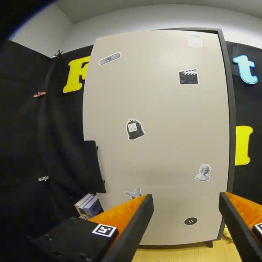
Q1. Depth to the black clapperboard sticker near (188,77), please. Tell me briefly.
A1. Looks like 28 centimeters.

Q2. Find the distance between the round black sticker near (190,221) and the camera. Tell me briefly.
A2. 30 centimeters.

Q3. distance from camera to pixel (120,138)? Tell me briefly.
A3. That's 31 centimeters.

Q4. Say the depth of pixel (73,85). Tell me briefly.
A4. Somewhere near 86 centimeters.

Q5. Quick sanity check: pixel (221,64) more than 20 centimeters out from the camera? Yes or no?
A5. Yes.

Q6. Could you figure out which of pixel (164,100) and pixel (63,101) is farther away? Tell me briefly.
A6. pixel (63,101)

